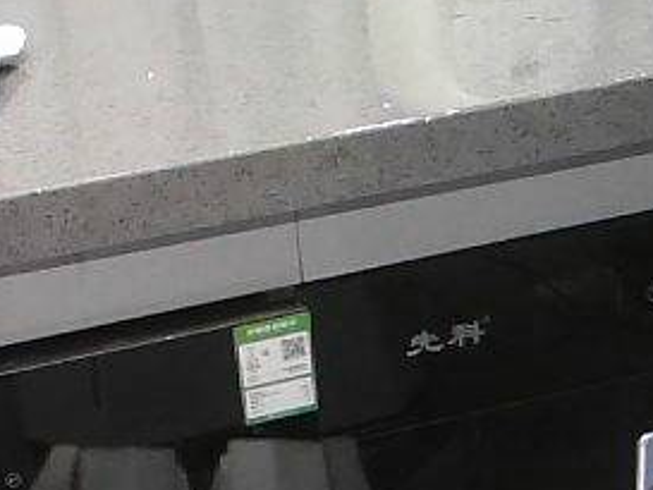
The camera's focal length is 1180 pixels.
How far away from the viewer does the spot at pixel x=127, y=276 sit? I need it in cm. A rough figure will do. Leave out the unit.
64

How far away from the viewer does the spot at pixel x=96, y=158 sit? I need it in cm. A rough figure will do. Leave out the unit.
64

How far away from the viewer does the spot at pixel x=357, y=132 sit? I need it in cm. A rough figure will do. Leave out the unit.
64

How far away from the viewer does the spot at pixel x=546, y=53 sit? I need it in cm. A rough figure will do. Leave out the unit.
74

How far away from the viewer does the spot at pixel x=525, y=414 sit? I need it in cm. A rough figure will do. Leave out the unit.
76

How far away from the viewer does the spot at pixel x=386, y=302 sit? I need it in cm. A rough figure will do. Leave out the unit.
70

